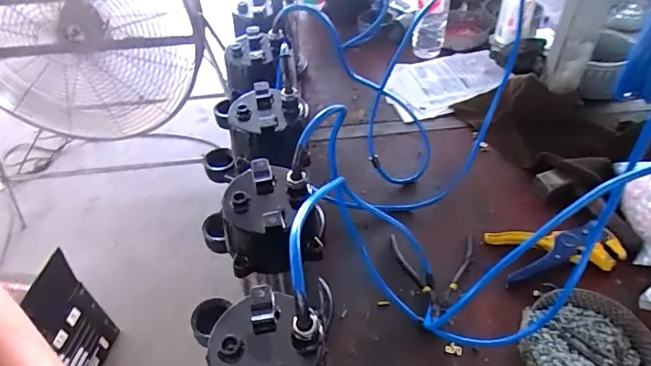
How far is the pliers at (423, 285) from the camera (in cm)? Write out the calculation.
Edge pixels: (390, 247), (474, 247)
Real size across the line of sight ≈ 11.4 cm
Size in pixels = 474 - 390 = 84 px
Focal length ≈ 460 px
Depth = focal length · real size / size in pixels = 460 · 11.4 / 84 = 62.4 cm
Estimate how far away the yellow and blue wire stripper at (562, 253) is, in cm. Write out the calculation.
Edge pixels: (486, 244), (609, 230)
Real size across the line of sight ≈ 17.2 cm
Size in pixels = √((609 - 486)² + (244 - 230)²) = 124 px
Depth = focal length · real size / size in pixels = 460 · 17.2 / 124 = 63.8 cm
